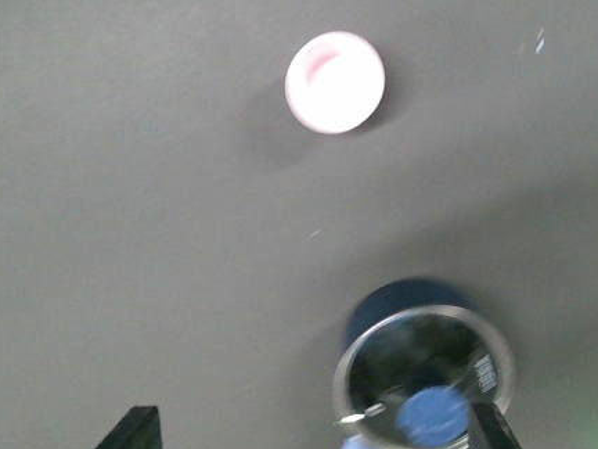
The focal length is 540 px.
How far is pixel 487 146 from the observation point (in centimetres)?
52.2

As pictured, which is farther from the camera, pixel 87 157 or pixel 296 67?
pixel 87 157

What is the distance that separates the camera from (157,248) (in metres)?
0.57

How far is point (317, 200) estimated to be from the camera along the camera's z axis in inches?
21.52

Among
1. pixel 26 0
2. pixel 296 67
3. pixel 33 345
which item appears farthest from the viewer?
pixel 33 345

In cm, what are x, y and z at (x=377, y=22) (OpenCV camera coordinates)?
(7.3, -18.7, 49.6)

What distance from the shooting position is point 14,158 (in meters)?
0.55

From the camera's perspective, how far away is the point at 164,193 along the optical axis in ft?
1.81

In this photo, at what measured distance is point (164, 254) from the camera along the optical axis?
57.0 centimetres

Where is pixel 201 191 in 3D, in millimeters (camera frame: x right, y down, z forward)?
(-96, -32, 550)

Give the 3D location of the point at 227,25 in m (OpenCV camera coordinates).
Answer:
(-0.064, -0.182, 0.504)

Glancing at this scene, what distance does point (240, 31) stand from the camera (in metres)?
0.51

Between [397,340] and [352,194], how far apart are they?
151 mm

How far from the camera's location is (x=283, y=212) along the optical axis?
1.810 ft

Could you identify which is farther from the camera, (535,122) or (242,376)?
(242,376)

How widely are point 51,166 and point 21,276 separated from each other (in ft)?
0.41

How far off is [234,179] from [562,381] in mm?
437

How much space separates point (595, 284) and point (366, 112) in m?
0.33

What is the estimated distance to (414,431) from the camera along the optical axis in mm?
469

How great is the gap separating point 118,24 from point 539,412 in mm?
611

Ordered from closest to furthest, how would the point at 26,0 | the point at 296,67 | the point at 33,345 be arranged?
the point at 296,67, the point at 26,0, the point at 33,345

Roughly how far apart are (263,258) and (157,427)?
1.337 ft
